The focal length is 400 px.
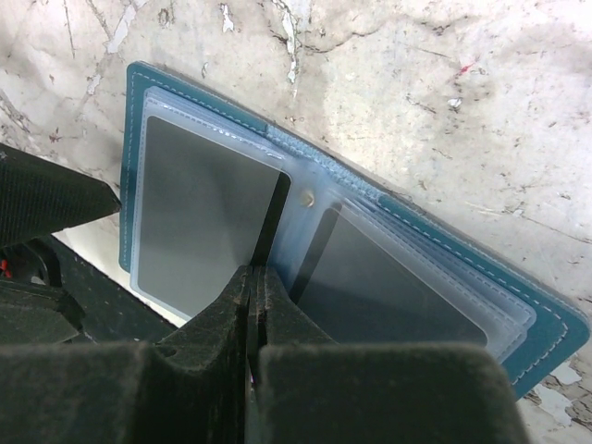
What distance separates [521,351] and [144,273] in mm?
150

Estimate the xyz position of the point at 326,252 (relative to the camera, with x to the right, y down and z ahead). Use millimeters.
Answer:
(9, 10, 128)

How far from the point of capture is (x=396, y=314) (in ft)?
0.399

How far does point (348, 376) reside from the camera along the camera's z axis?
0.032 metres

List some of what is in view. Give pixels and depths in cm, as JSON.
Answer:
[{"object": "dark credit card", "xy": [198, 217], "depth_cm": 15.2}]

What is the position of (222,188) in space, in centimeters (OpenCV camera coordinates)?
(-2.6, -1.2, 14.1)

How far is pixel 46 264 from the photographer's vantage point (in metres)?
0.266

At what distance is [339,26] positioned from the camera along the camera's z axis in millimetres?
108

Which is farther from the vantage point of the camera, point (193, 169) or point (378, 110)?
point (193, 169)

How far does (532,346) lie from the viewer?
0.105 metres

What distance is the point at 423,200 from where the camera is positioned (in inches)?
4.38

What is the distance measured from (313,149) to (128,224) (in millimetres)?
100

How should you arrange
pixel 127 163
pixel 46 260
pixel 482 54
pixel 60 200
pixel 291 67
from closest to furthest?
pixel 482 54
pixel 291 67
pixel 60 200
pixel 127 163
pixel 46 260

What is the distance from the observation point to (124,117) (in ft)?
0.513

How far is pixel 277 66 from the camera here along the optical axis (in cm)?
12.2

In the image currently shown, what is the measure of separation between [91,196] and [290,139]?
0.078 metres

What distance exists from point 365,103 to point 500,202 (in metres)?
0.043

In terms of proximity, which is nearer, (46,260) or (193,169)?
(193,169)
